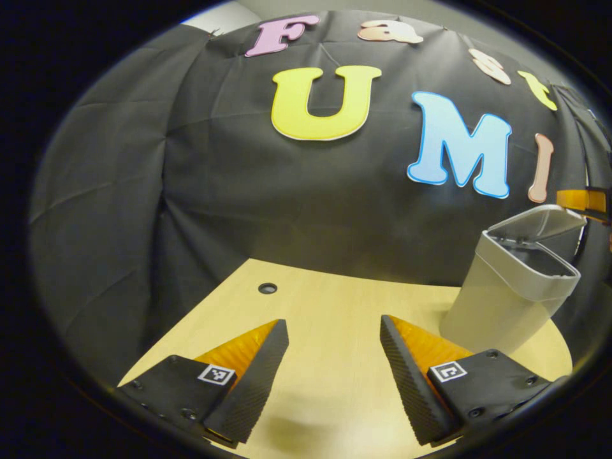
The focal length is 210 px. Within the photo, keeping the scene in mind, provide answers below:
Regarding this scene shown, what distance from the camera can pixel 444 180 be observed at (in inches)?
17.98

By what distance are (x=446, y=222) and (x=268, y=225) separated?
0.552 metres

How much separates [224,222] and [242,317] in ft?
1.288

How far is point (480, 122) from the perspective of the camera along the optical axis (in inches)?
13.98

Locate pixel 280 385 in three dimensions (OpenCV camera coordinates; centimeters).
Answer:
(-6.1, 32.3, 26.9)

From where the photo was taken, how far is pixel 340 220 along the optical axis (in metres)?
0.584

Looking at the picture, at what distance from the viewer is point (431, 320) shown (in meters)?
0.428

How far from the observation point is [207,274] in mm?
812

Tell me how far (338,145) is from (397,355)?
1.810ft

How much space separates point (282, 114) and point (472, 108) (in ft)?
1.932

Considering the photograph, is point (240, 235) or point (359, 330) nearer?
point (359, 330)

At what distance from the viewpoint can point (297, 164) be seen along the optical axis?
1.846 ft

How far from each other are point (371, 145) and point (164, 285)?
40.83 inches

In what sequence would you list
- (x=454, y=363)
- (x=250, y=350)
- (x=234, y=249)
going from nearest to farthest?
(x=454, y=363) < (x=250, y=350) < (x=234, y=249)

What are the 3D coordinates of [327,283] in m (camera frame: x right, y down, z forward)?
(0.066, 0.192, 0.617)

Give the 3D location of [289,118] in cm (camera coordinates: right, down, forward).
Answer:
(-5.9, -37.1, 52.3)

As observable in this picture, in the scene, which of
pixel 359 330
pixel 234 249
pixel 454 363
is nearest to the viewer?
pixel 454 363

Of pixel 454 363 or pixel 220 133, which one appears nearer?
pixel 454 363

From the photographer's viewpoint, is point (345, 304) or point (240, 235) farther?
point (240, 235)

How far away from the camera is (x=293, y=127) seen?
0.529m

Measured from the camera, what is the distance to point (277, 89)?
49.9 centimetres

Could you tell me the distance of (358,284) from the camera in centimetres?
61.3

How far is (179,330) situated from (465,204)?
0.855 m
